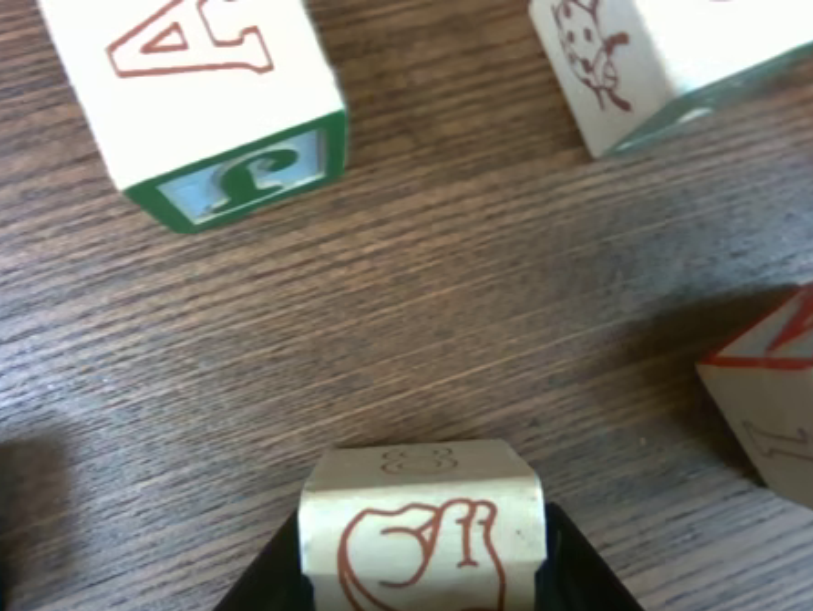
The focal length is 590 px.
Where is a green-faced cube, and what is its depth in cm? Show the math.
Position in the image: (199, 73)
Edges: (91, 129), (318, 38)
Apparent size = sqrt((318 - 91)**2 + (129 - 38)**2) = 245 px
Actual size ~ 2.9 cm
Depth = focal length * actual size / apparent size = 590 * 2.9 / 245 = 7.0 cm
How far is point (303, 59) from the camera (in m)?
0.07
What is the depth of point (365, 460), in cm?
8.9
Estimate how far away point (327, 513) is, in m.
0.07
